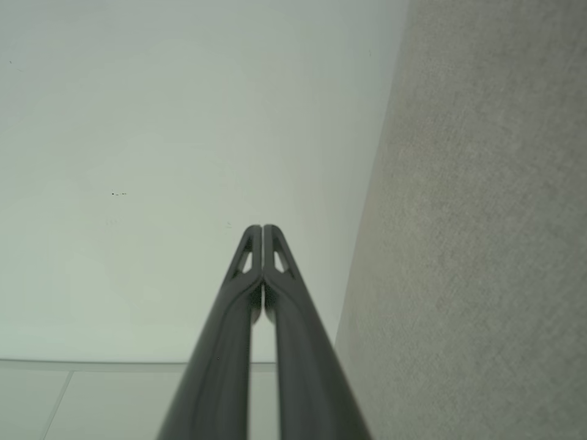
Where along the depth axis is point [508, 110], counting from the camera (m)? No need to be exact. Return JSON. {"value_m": 0.17}
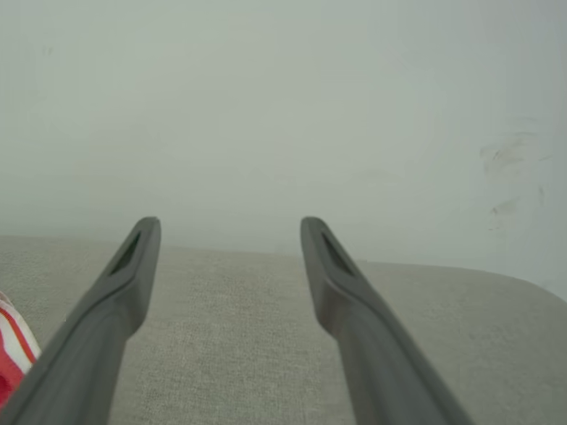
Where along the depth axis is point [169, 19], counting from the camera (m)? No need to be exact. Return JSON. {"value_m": 0.52}
